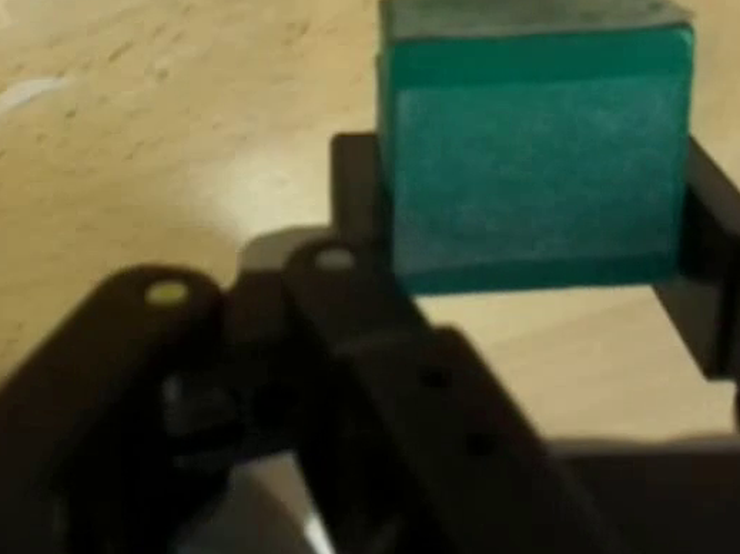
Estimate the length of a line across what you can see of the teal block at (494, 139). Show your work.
Physical span ≈ 4.4 cm
Opposite edges: (380, 145), (689, 130)
Span in the image = √((689 − 380)² + (145 − 130)²) = 309 px
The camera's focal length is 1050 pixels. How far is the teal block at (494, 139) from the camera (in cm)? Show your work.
Depth = focal length × physical span / span in the image = 1050 × 4.4 / 309 = 15.0 cm
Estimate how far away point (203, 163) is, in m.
0.262
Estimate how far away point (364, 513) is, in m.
0.099
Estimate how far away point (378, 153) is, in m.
0.159
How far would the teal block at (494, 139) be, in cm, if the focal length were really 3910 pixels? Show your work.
Depth = focal length × physical span / span in the image = 3910 × 4.4 / 309 = 55.7 cm
